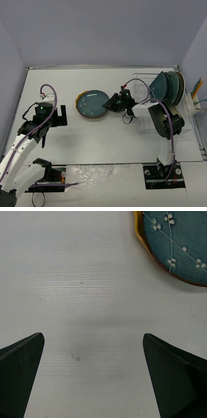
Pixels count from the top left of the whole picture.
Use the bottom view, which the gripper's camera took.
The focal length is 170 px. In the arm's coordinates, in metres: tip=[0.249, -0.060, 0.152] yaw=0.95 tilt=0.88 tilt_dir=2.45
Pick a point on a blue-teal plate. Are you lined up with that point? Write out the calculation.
Blue-teal plate: at (191, 245)
Where the gripper would land if lowered straight down: (89, 326)
Gap right in the image ≈ 0.163 m
Gap up in the image ≈ 0.133 m
Image right, in the arm's axes = (cos(yaw), sin(yaw)) = (cos(0.95), sin(0.95)) = (0.582, 0.813)
Image up, in the arm's axes = (-sin(yaw), cos(yaw)) = (-0.813, 0.582)
Move = gap right × image right + gap up × image up = 0.163 × (0.582, 0.813) + 0.133 × (-0.813, 0.582) = (-0.013, 0.210) m
Target = tip + move = (0.249, -0.060) + (-0.013, 0.210) = (0.236, 0.150) m
Distance to move = √((-0.013)² + 0.210²) = 0.210 m
Lined up (within 0.02 m)? 0.210 ≥ 0.02, so no
